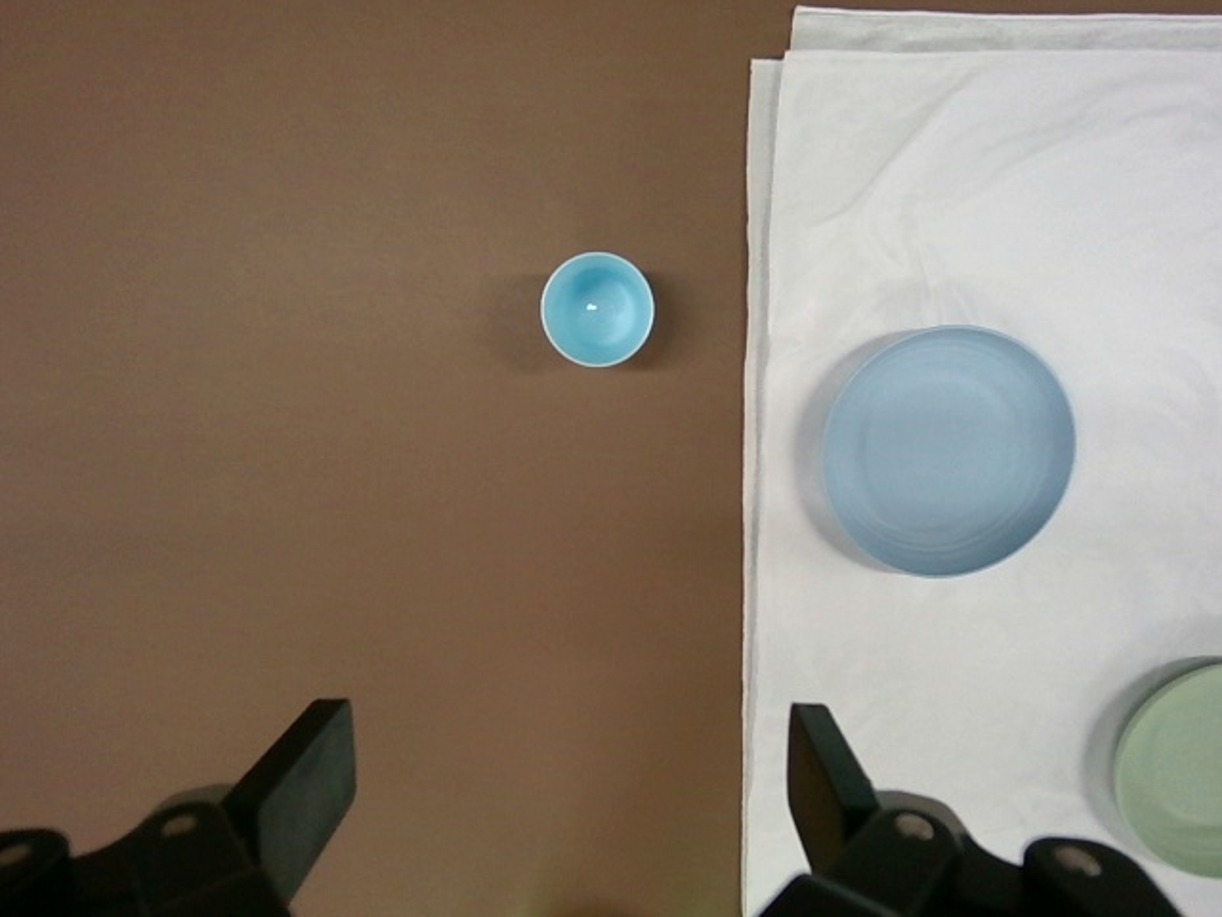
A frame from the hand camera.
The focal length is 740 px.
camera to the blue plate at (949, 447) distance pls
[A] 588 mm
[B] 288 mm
A

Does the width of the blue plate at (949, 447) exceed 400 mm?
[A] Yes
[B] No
B

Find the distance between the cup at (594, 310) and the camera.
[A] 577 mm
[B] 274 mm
A

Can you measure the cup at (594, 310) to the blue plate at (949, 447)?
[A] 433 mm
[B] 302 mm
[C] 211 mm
B

